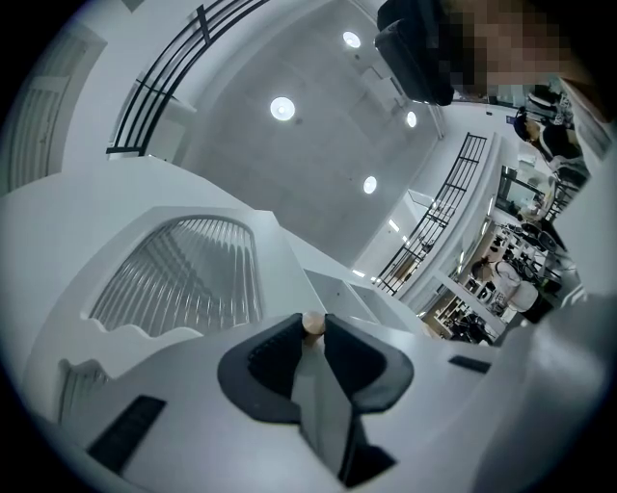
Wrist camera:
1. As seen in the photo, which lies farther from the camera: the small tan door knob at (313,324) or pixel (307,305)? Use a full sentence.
Seen from the camera, of the small tan door knob at (313,324) and pixel (307,305) the further one is pixel (307,305).
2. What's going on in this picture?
A fisheye view shows a dark gripper around a small round knob on a white cabinet, inside a bright, high-ceilinged room with railings and people at the right.
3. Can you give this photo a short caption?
Gripper at a white cabinet
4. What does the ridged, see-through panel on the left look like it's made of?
It looks like fluted glass or clear plastic.
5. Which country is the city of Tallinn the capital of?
Tallinn is the capital of Estonia.
